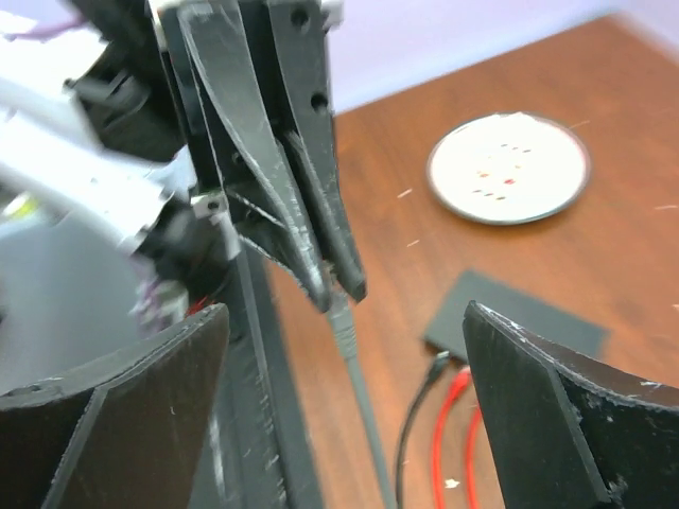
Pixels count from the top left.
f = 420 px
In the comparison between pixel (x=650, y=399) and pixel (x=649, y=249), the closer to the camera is pixel (x=650, y=399).
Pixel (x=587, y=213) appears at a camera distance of 20.5 in.
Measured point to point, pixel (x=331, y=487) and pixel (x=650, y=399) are 15.9 in apart.
